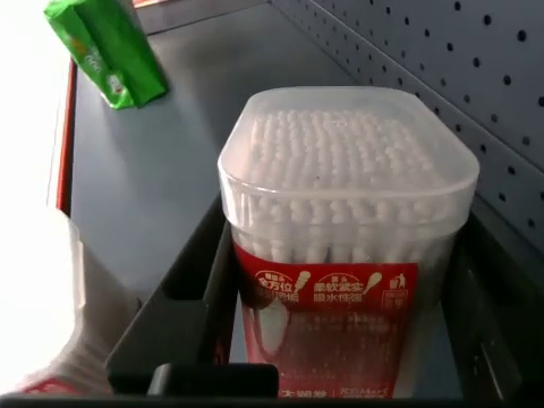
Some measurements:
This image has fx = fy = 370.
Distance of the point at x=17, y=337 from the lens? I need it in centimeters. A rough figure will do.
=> Roughly 15 cm.
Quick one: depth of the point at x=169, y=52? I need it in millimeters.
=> Roughly 518 mm.
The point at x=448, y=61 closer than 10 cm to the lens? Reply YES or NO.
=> NO.
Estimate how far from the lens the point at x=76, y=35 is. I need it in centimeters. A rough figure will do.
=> Roughly 36 cm.
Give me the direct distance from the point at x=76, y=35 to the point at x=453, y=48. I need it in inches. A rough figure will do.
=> Roughly 13 in.
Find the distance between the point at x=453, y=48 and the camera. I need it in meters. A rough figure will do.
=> Roughly 0.24 m.
